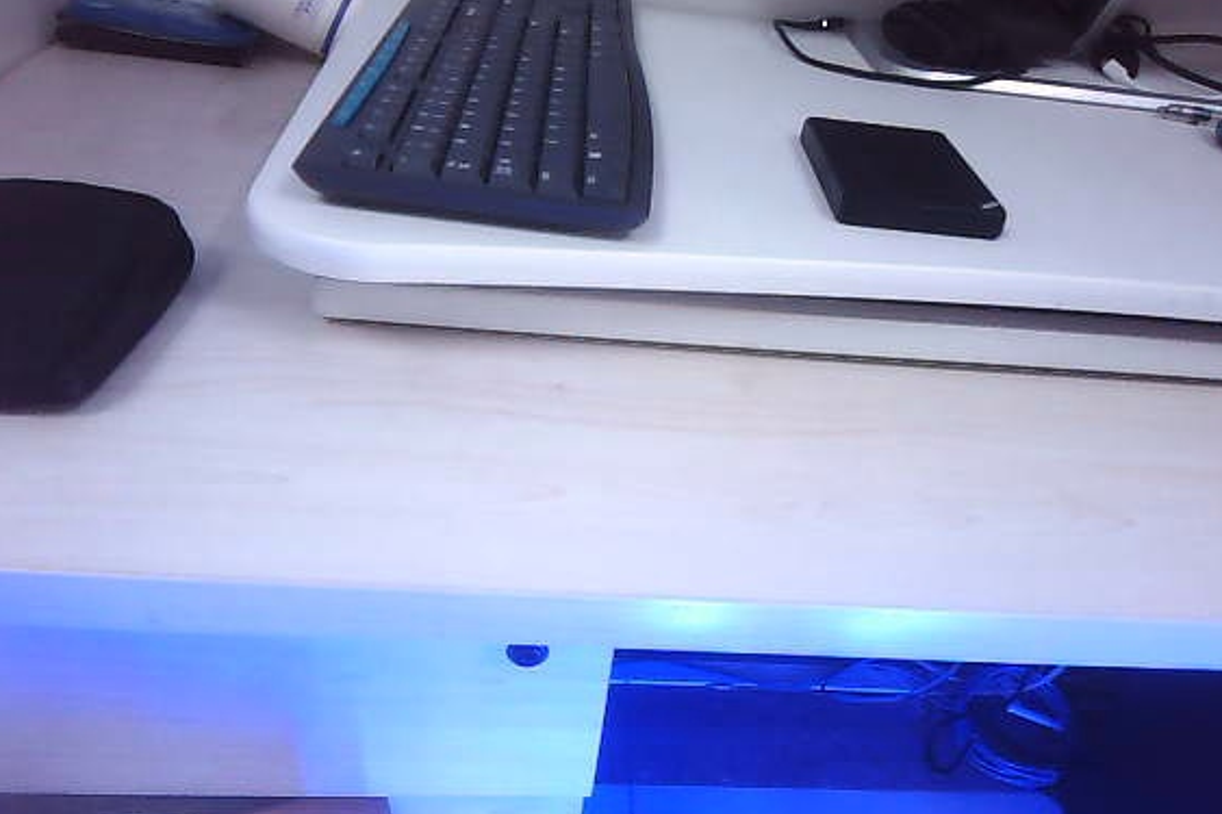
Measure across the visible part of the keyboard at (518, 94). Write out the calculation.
Actual size ≈ 14.7 cm
Edges: (357, 74), (648, 111)
Apparent size = √((648 - 357)² + (111 - 74)²) = 293 px
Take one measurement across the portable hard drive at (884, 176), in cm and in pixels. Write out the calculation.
Actual size ≈ 8.5 cm
Edges: (815, 168), (989, 189)
Apparent size = √((989 - 815)² + (189 - 168)²) = 175 px
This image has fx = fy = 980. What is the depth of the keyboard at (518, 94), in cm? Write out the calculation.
Depth = focal length × actual size / apparent size = 980 × 14.7 / 293 = 49.2 cm
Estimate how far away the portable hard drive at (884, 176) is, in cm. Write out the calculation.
Depth = focal length × actual size / apparent size = 980 × 8.5 / 175 = 47.6 cm
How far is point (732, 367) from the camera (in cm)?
44.9
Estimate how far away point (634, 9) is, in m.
0.744
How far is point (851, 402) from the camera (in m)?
0.438
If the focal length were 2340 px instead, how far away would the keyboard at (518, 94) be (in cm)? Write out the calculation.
Depth = focal length × actual size / apparent size = 2340 × 14.7 / 293 = 117.4 cm
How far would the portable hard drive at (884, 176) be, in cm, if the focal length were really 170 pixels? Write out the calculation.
Depth = focal length × actual size / apparent size = 170 × 8.5 / 175 = 8.3 cm
